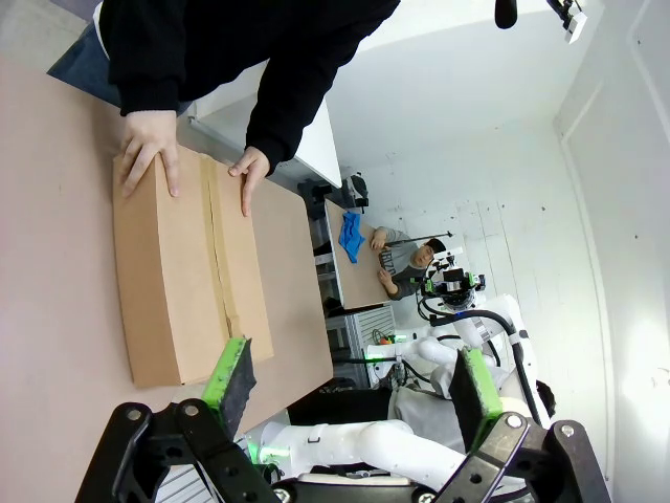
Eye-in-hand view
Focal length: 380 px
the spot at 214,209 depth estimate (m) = 0.60
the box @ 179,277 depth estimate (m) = 0.49
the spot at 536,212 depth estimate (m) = 2.84
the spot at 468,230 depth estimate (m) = 3.04
